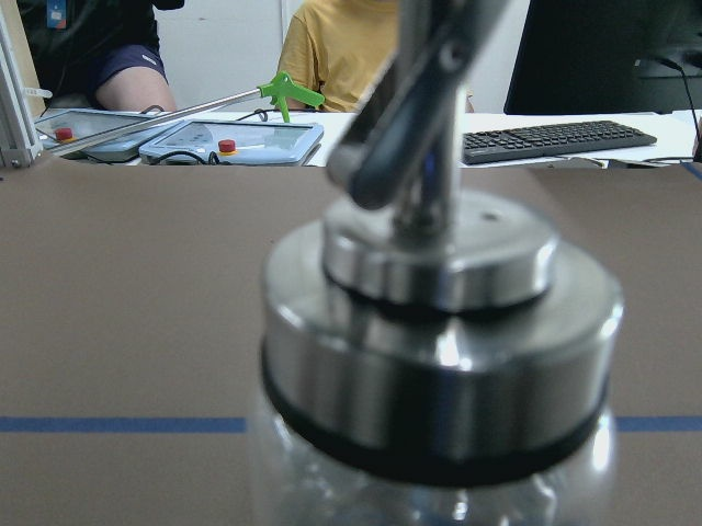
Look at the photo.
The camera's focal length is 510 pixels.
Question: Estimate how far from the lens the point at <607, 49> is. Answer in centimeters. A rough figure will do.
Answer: It's 67 centimeters away.

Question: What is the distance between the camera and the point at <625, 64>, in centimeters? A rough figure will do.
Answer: The camera is 69 centimeters from the point at <625, 64>.

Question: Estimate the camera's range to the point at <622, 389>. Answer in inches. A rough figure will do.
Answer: Maybe 12 inches.

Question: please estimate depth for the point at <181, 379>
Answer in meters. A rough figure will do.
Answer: 0.30 meters, roughly.

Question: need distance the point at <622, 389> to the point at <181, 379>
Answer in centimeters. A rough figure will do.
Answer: Approximately 26 centimeters.

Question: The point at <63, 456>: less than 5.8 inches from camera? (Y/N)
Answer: N

